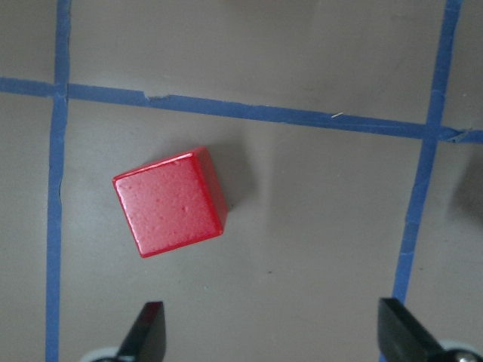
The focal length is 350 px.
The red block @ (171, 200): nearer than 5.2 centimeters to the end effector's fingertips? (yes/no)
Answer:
No.
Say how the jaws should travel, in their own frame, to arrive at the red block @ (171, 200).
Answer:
5.1 centimeters to the left, 4.4 centimeters up and 3.5 centimeters forward.
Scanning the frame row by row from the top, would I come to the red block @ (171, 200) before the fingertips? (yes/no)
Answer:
Yes.
